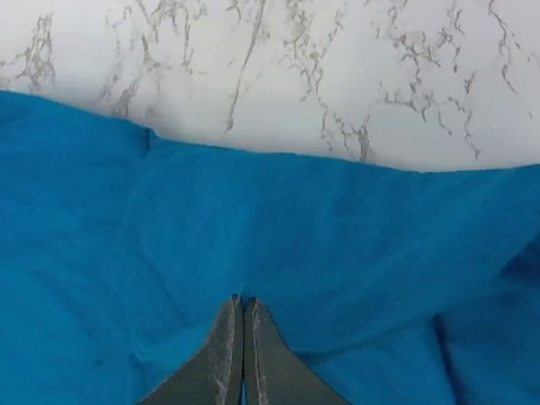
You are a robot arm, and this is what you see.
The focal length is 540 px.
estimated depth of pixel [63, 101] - 13.5 inches
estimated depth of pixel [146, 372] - 11.4 inches
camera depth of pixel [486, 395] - 9.0 inches
